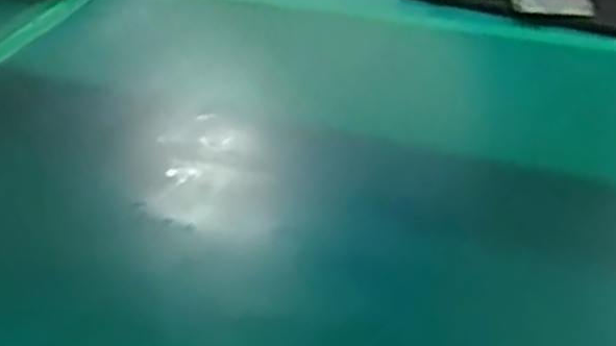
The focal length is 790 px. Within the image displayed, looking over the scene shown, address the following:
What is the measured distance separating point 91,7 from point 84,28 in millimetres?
28

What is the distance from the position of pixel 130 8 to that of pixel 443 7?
0.963ft

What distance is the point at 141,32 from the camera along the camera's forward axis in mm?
700

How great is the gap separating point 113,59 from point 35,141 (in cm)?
10.5

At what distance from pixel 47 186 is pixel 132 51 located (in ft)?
0.47

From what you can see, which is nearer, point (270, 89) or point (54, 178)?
point (54, 178)

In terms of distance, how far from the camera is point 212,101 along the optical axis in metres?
0.72

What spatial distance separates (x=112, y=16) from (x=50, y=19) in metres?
0.05

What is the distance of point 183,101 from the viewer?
0.70 meters

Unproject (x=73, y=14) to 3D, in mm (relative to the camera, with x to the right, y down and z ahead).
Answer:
(-208, -141, 695)

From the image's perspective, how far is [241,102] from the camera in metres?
0.72

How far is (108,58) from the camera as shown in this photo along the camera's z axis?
68.3 centimetres

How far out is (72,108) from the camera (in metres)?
0.65

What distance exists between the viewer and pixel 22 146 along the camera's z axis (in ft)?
2.04

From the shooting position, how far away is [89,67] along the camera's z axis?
0.67 metres

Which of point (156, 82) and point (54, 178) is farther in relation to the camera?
point (156, 82)

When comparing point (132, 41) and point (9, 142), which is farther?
point (132, 41)

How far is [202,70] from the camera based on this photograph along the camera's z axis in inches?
28.13

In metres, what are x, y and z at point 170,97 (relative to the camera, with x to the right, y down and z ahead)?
(-0.123, -0.067, 0.701)

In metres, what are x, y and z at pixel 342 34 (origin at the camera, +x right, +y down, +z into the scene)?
(0.031, -0.127, 0.734)

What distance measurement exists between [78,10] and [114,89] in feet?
0.27
